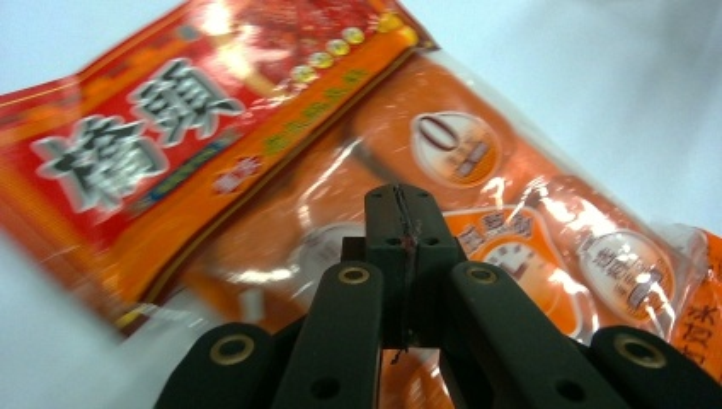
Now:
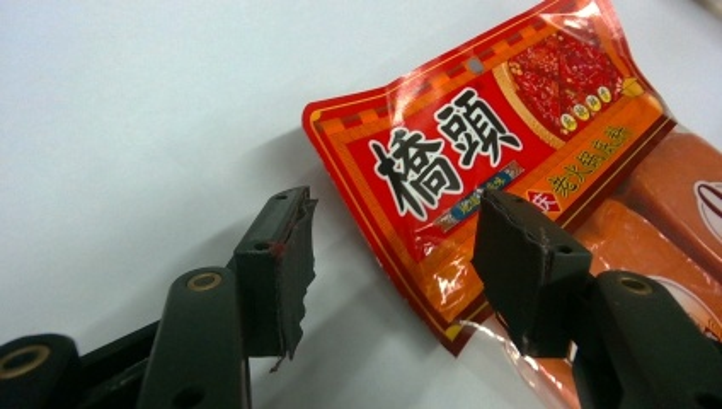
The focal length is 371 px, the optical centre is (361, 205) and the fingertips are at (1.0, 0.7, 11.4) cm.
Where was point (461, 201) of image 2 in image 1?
[162, 181]
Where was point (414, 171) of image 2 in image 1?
[109, 159]
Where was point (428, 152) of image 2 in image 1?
[125, 137]
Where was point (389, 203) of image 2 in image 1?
[67, 200]
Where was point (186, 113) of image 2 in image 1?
out of view
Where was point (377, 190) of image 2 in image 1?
[48, 189]
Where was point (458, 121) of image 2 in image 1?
[165, 97]
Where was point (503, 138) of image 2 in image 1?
[218, 106]
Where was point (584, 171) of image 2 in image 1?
[307, 123]
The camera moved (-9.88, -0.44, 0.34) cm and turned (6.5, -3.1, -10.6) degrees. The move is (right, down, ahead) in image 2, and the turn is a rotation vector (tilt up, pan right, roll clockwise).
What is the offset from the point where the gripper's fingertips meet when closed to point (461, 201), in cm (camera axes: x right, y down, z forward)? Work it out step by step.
In image 1: (162, 181)
Lens distortion: small
With the camera's turn undone = (162, 181) rotated by (-6.5, 3.1, 10.6) degrees = (192, 190)
Shift in x = 192 - 461 = -269 px
Pixels from centre = 192 - 361 = -169 px
Depth = (focal length * move right - pixels from centre * move ahead) / shift = (371 * (-9.88) - (-169) * 0.34) / (-269) = (-3665.48 - (-57.46)) / (-269) = -3608.02 / (-269) = 13.4 cm
Right of the camera = (x - centre x) * depth / focal length = (461 - 361) * 13.4 / 371 = 3.6 cm
Down from the camera = (y - centre y) * depth / focal length = (201 - 205) * 13.4 / 371 = -0.1 cm
From the fingertips = (right, down, depth) - fingertips = (3.6, -0.1, 13.4) - (1.0, 0.7, 11.4) = (2.6, -0.8, 2.0) cm
Between the fingers? no
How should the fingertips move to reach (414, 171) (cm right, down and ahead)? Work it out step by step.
In image 1: (109, 159)
Lens distortion: small
With the camera's turn undone = (109, 159) rotated by (-6.5, 3.1, 10.6) degrees = (149, 160)
Shift in x = 149 - 414 = -265 px
Pixels from centre = 149 - 361 = -212 px
Depth = (focal length * move right - pixels from centre * move ahead) / shift = (371 * (-9.88) - (-212) * 0.34) / (-265) = (-3665.48 - (-72.08)) / (-265) = -3593.4 / (-265) = 13.6 cm
Right of the camera = (x - centre x) * depth / focal length = (414 - 361) * 13.6 / 371 = 1.9 cm
Down from the camera = (y - centre y) * depth / focal length = (171 - 205) * 13.6 / 371 = -1.2 cm
From the fingertips = (right, down, depth) - fingertips = (1.9, -1.2, 13.6) - (1.0, 0.7, 11.4) = (0.9, -1.9, 2.2) cm
Between the fingers? no
